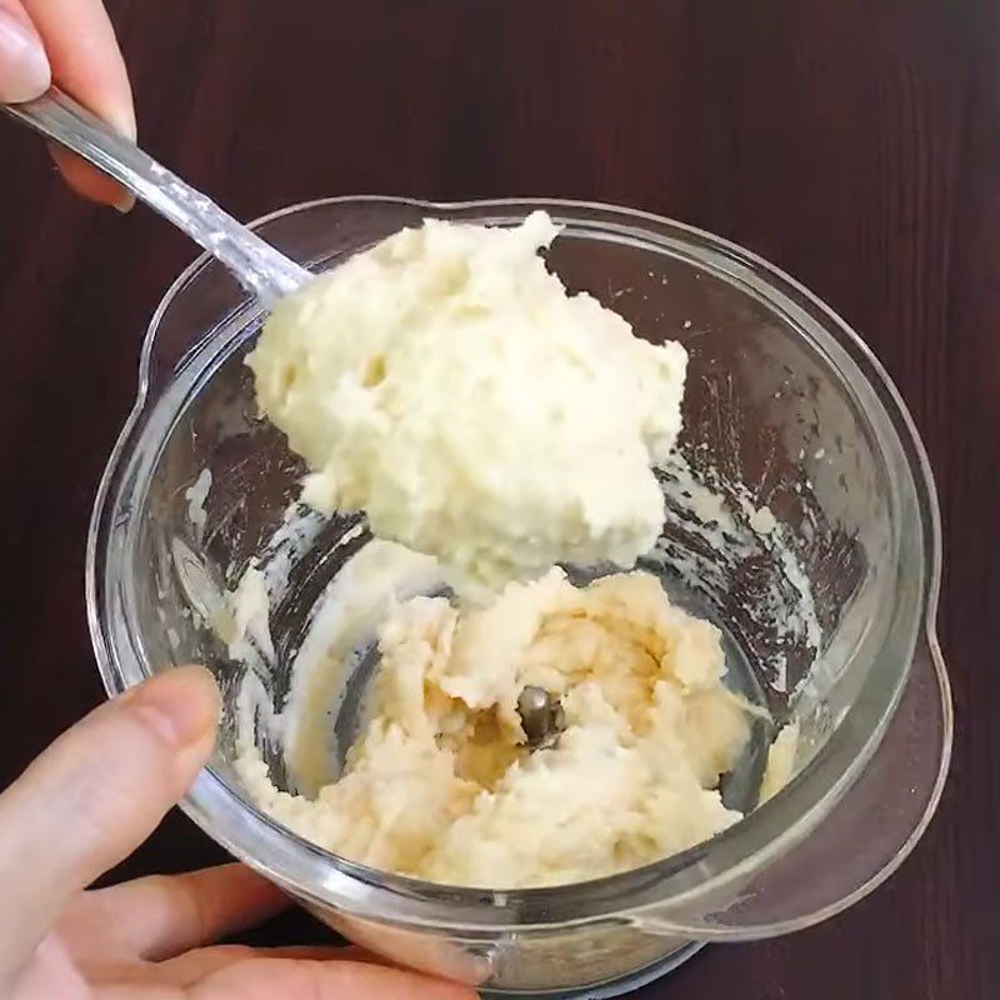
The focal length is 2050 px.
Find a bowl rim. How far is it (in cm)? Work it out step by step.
Position in the image: (529, 901)
Edges: (210, 833), (910, 426)
Apparent span = √((910 − 210)² + (833 − 426)²) = 810 px
Physical span ≈ 15.2 cm
Depth = focal length × physical span ÷ apparent span = 2050 × 15.2 ÷ 810 = 38.5 cm
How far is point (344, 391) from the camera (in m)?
0.378
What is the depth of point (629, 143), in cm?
56.2
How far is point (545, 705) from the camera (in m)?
0.477
